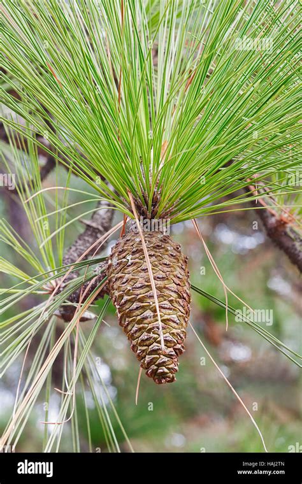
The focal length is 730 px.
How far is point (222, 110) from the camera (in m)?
0.479
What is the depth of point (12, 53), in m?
0.476
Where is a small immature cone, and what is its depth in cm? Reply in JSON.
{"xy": [143, 302], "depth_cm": 49.9}
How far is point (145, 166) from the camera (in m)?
0.503
